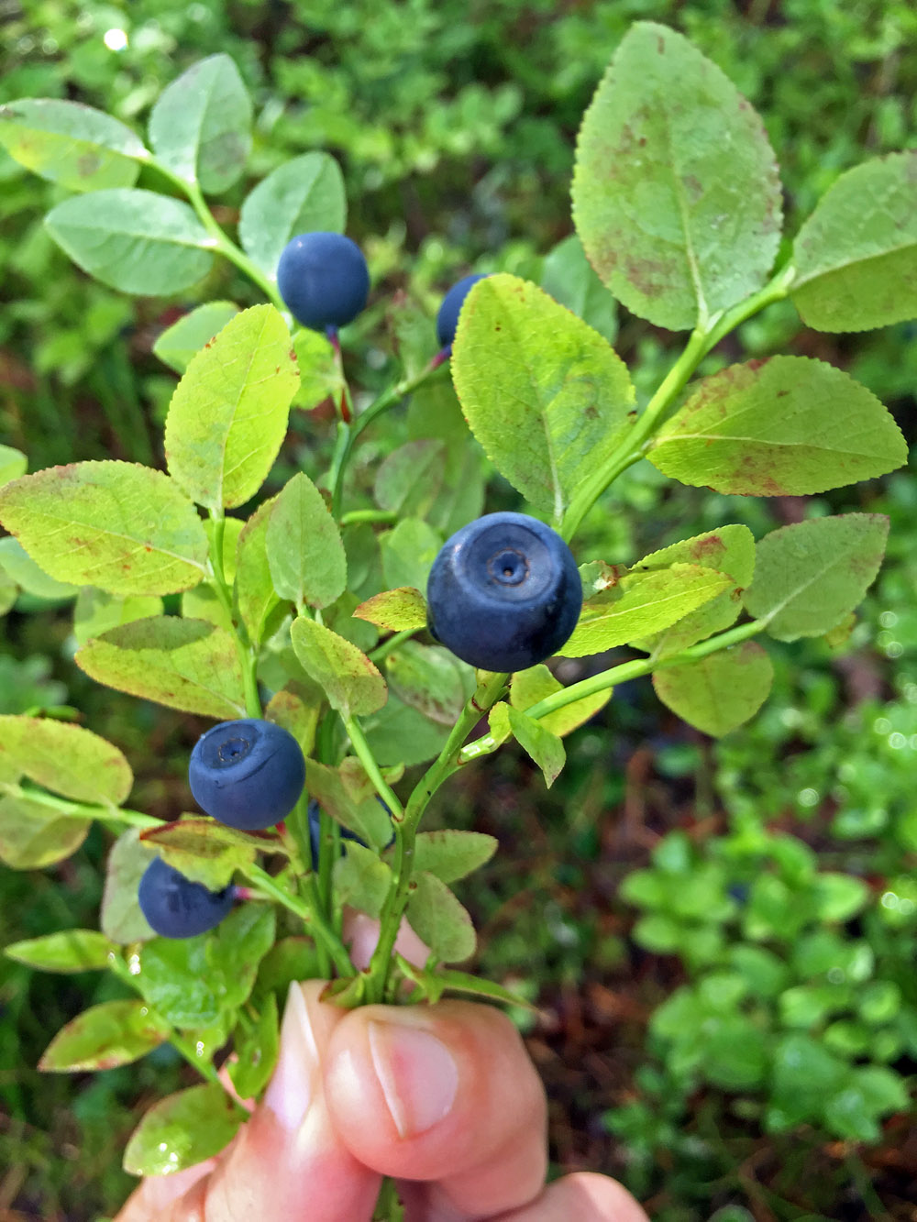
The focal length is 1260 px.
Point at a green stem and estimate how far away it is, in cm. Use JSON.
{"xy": [413, 822], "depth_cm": 8.4}
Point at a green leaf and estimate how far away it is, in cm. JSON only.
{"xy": [675, 182], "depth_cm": 7.6}
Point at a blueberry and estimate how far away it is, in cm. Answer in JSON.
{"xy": [504, 593], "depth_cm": 7.0}
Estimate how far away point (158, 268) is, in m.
0.11
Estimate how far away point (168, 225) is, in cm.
10.9
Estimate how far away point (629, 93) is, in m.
0.08
